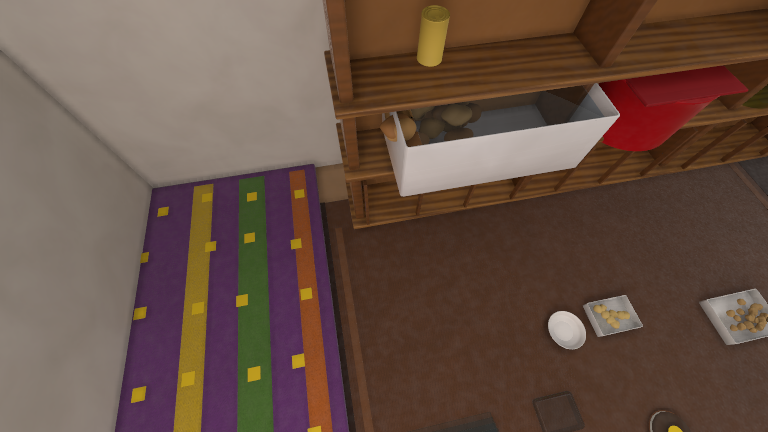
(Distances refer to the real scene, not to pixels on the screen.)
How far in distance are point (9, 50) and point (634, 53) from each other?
245.1cm

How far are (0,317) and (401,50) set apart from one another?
168.7 cm

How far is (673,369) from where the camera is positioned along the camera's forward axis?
65.17 inches

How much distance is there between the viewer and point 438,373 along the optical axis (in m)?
1.637

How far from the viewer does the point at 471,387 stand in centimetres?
160.9

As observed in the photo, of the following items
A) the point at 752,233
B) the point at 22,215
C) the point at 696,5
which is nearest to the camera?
the point at 22,215

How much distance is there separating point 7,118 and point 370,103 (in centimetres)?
137.1

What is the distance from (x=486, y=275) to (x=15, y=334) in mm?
2002

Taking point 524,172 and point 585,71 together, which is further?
point 524,172

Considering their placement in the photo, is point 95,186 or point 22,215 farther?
point 95,186

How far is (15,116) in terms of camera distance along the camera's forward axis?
1271 mm

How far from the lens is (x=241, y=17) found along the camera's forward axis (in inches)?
52.32

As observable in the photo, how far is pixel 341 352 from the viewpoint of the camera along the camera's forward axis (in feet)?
5.496

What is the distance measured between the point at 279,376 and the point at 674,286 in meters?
2.196

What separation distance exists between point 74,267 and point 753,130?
413.3 centimetres

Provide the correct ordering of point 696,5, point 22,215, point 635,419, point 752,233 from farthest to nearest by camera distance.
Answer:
point 752,233, point 635,419, point 696,5, point 22,215

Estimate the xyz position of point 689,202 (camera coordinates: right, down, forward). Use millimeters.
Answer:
(1973, -87, 2124)

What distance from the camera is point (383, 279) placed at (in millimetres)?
1863

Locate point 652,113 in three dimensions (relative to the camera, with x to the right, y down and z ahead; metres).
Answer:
(1.167, -0.446, 1.430)

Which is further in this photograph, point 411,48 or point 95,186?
point 95,186

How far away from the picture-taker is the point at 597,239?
6.540 feet

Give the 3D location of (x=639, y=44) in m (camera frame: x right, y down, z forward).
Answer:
(1.050, -0.705, 1.352)

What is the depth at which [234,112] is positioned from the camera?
1724mm
